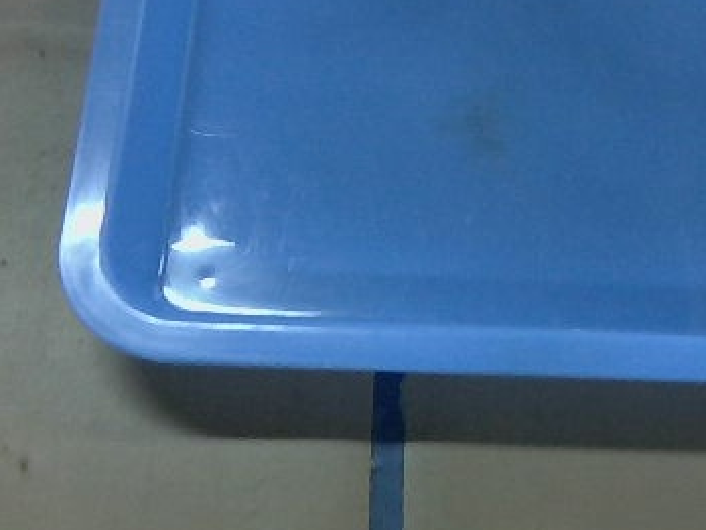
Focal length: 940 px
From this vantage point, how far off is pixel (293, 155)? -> 338 mm
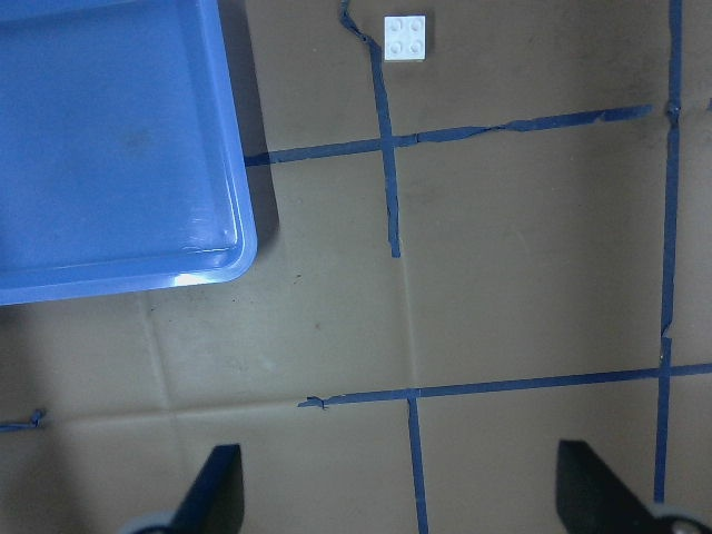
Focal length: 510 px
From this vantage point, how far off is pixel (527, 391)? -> 497 mm
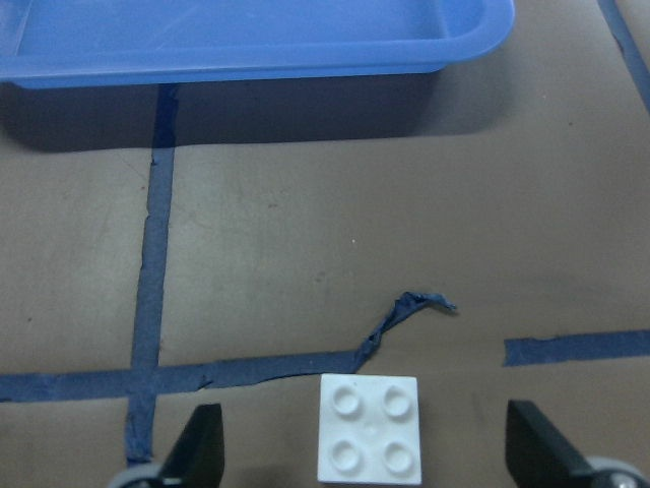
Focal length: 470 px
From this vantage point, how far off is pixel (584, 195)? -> 210 mm
